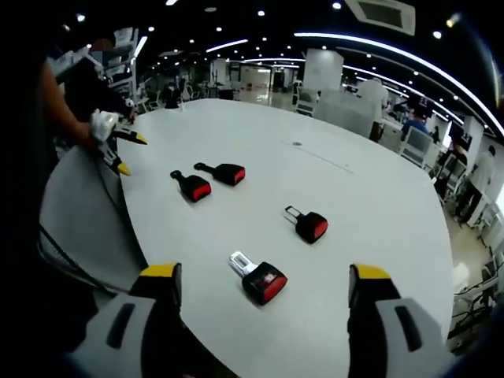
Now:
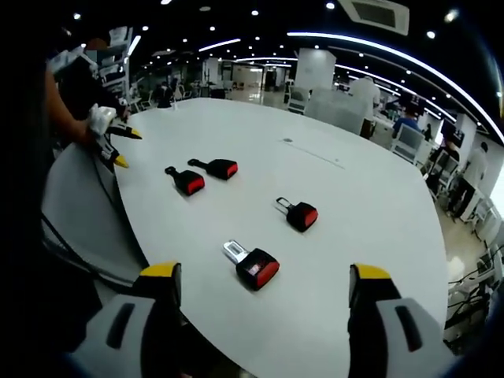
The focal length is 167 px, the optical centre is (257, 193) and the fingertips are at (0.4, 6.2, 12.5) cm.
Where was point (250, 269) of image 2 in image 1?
[256, 283]
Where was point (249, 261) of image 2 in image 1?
[256, 275]
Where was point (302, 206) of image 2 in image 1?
[312, 216]
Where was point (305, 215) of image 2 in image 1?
[315, 226]
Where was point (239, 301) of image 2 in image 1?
[243, 314]
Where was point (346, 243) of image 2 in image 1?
[354, 251]
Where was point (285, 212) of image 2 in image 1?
[294, 222]
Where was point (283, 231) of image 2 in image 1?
[291, 243]
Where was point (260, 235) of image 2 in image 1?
[268, 246]
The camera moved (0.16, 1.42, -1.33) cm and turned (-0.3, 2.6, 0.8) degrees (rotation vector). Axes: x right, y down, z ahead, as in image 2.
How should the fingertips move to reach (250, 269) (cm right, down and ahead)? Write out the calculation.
Same point in image 1: (256, 283)
Lens distortion: too large to triangulate
Depth ≈ 20.8 cm
Right of the camera ≈ -1.0 cm
Down from the camera ≈ 10.2 cm
From the fingertips = (right, down, depth) - fingertips = (-1.0, 10.2, 20.8) - (0.4, 6.2, 12.5) = (-1.4, 4.0, 8.3) cm
Would closing now pinch that exact spot? no
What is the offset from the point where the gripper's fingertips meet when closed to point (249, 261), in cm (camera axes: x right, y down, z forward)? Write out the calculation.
Same point in image 1: (256, 275)
Lens distortion: too large to triangulate
Depth ≈ 21.7 cm
Right of the camera ≈ -1.2 cm
Down from the camera ≈ 9.5 cm
From the fingertips = (right, down, depth) - fingertips = (-1.2, 9.5, 21.7) - (0.4, 6.2, 12.5) = (-1.6, 3.3, 9.2) cm
Would closing now pinch that exact spot? no
